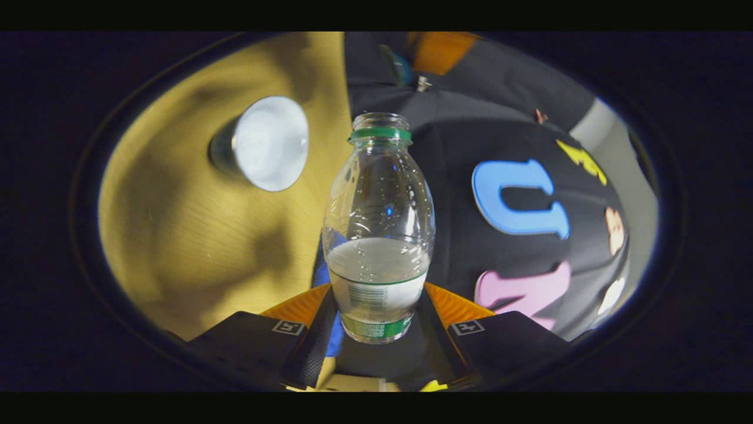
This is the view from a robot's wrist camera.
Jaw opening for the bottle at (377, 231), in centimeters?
~6.0 cm
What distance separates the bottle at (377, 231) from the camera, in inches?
~3.6 in
